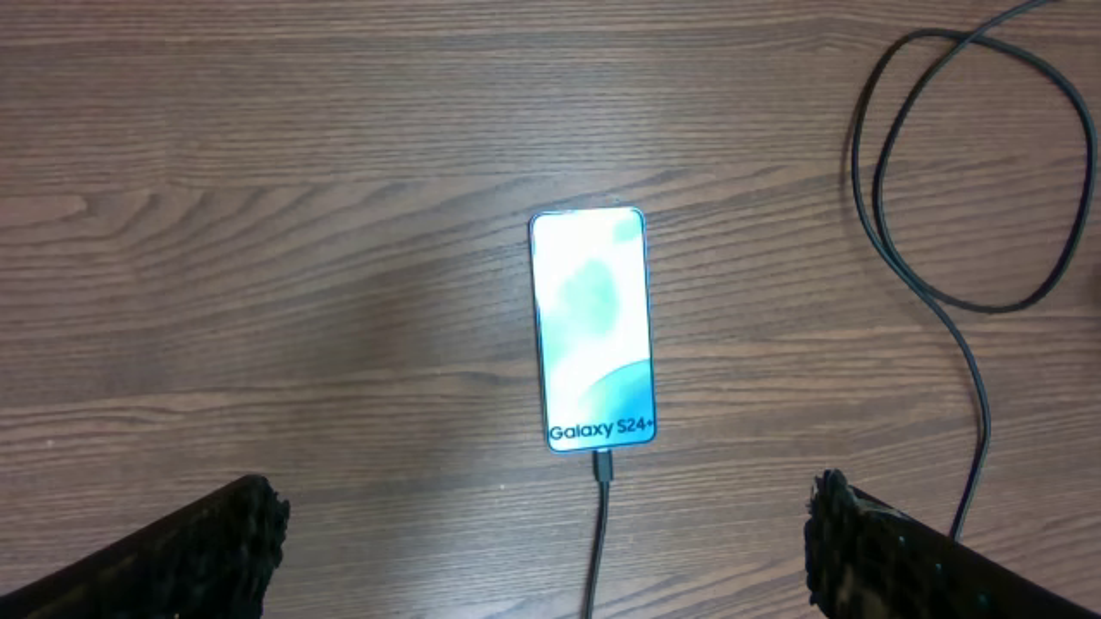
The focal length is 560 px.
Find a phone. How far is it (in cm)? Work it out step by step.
Location: (590, 281)
Edges: (586, 211), (601, 448)
Span in the image = √((601 − 586)² + (448 − 211)²) = 237 px
Real span ≈ 15.7 cm
Distance = focal length × real span ÷ span in the image = 560 × 15.7 ÷ 237 = 37.1 cm
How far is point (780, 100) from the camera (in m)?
0.389
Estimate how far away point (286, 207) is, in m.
0.347
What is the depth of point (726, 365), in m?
0.392
